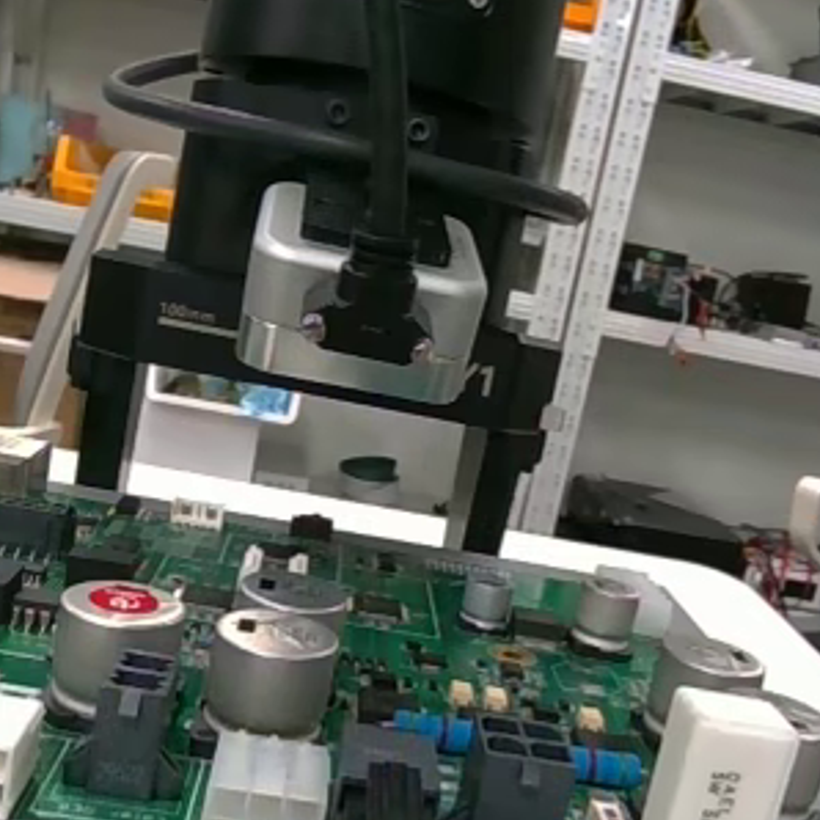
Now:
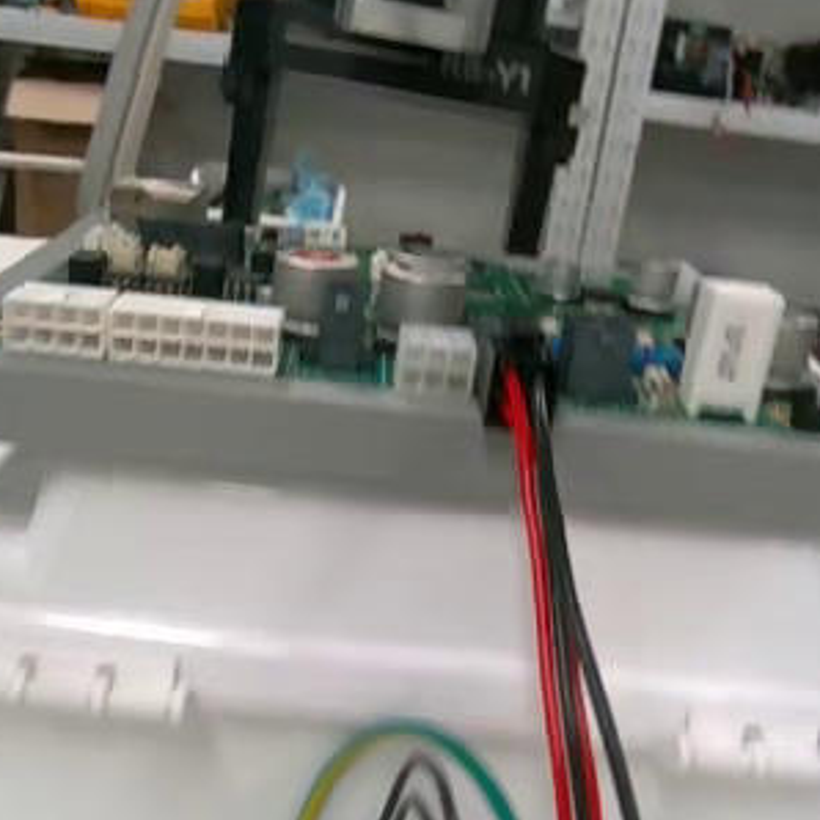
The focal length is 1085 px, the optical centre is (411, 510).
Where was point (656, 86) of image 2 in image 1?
[614, 305]
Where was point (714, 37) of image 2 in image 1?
[670, 262]
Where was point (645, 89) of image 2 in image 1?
[603, 308]
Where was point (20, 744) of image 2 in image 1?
out of view
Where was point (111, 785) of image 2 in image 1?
out of view
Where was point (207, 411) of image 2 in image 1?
out of view
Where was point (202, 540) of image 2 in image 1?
out of view
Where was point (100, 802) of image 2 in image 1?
out of view
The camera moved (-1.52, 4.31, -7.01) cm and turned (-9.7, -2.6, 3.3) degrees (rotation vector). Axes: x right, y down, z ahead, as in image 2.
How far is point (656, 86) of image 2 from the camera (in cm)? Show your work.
Match in image 1: (614, 305)
Lens distortion: small
Corrected for the turn = (614, 305) rotated by (9.7, 2.6, -3.3) degrees = (659, 90)
Disparity in y = 90 - 86 = 4 px, too small to triangulate
Depth by eye ≈ 243.6 cm
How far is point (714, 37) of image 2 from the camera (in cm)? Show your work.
Match in image 1: (670, 262)
Lens distortion: small
Corrected for the turn = (670, 262) rotated by (9.7, 2.6, -3.3) degrees = (718, 37)
Disparity in x = 718 - 714 = 4 px, too small to triangulate
Depth by eye ≈ 237.0 cm
